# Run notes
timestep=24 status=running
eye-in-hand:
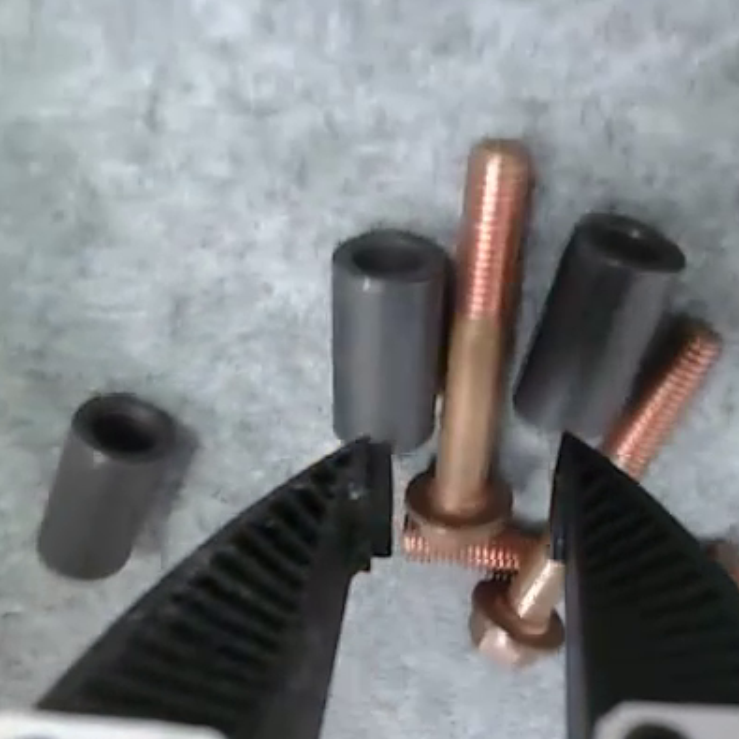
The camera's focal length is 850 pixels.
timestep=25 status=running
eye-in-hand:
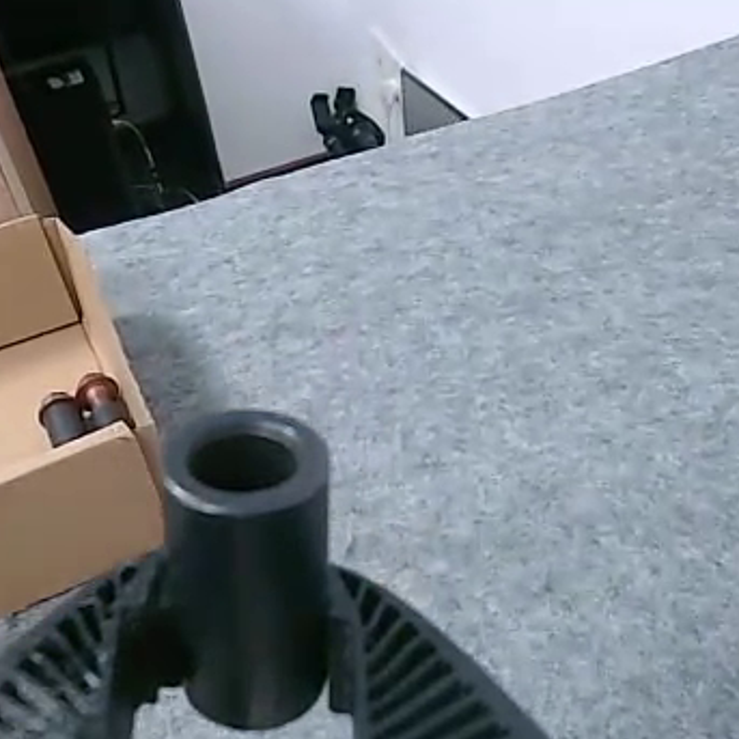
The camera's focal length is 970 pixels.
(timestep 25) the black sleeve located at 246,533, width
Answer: To grasp the black sleeve located at 246,533, the gripper must open about 1.9 centimetres.
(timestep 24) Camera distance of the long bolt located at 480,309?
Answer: The z-distance from the camera to the long bolt located at 480,309 is 13.4 centimetres.
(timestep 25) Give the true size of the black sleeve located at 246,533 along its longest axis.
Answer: In real life, the black sleeve located at 246,533 is about 4.2 centimetres long.
